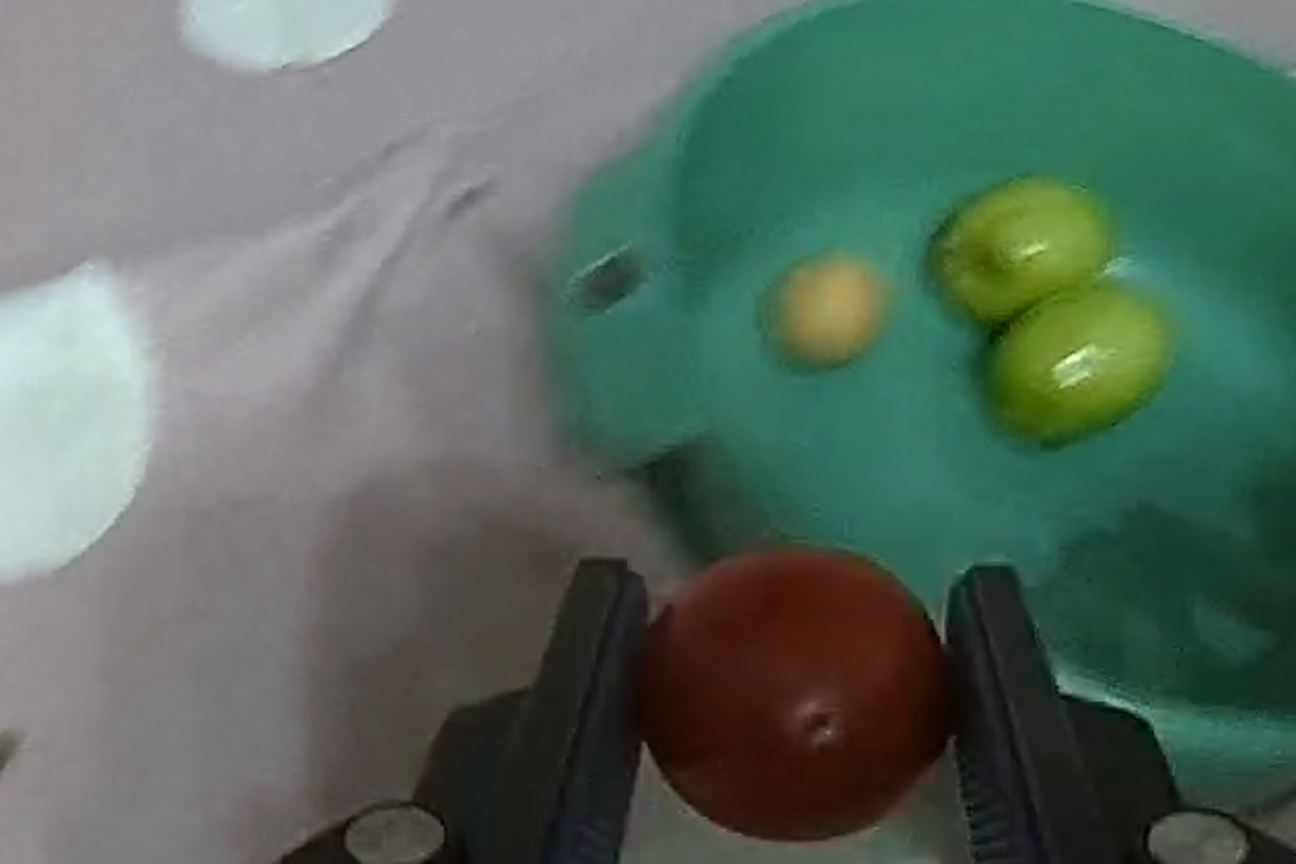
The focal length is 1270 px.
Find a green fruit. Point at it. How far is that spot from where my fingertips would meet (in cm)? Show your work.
Where the fingertips would meet: pixel (812, 617), depth ~ 13.1 cm
Green fruit: pixel (1031, 235), depth ~ 31.1 cm
Ahead = object depth - fingertip depth = 31.1 - 13.1 = 18.0 cm
Right of the fingertips ~ 5.4 cm
Down from the fingertips ~ -4.8 cm
Straight-line distance = sqrt(ahead**2 + right**2 + down**2) = sqrt(18.0**2 + 5.4**2 + (-4.8)**2) = 19.4 cm
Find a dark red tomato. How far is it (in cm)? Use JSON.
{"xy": [790, 681], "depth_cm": 10.4}
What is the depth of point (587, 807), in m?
0.087
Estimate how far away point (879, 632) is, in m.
0.109
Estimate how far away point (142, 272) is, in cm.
24.5
